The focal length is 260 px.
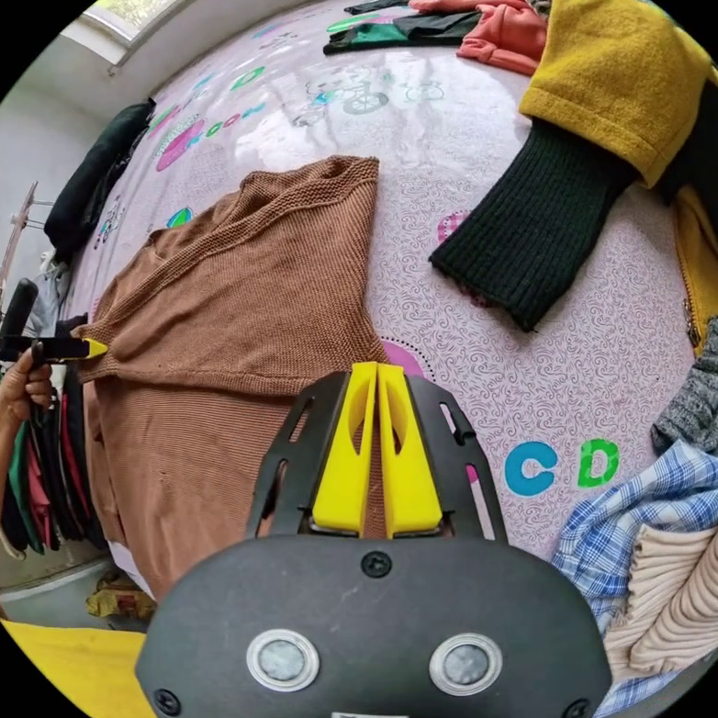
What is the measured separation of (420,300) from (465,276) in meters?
0.045

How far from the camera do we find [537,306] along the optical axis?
17.1 centimetres

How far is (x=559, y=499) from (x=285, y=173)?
0.461 metres

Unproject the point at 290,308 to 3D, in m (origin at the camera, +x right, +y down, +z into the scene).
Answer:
(-0.067, -0.050, 0.242)

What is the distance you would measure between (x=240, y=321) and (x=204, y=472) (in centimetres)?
19.1

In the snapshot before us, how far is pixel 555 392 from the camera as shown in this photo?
178mm

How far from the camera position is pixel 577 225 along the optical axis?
166 mm

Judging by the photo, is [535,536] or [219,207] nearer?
[535,536]

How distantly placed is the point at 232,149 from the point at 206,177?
0.226 feet

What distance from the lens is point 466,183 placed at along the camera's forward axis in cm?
21.5

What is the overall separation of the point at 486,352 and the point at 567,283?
3.78 inches

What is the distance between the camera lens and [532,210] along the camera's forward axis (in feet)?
0.598

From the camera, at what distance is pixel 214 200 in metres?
0.322

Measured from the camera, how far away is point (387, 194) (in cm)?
23.8

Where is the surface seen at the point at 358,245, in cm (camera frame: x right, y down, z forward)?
(-0.1, -10.4, 22.3)

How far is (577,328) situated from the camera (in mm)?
176

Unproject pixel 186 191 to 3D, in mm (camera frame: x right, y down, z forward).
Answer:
(-325, -313, 358)

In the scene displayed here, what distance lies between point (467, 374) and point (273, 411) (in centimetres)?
18.6

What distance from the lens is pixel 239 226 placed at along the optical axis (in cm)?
26.8

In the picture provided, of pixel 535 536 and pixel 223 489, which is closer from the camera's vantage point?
pixel 535 536

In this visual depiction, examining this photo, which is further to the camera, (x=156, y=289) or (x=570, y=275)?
(x=156, y=289)
